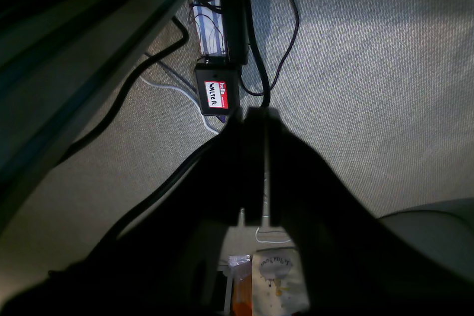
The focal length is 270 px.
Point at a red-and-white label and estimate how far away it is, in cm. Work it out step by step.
Location: (215, 95)
Edges: (215, 80), (217, 108)
Apparent size = √((217 − 215)² + (108 − 80)²) = 28 px
Actual size ≈ 6.1 cm
Distance from the camera = focal length × actual size ÷ apparent size = 270 × 6.1 ÷ 28 = 58.8 cm
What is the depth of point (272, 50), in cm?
60.3
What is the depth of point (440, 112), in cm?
69.6
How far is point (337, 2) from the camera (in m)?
0.535
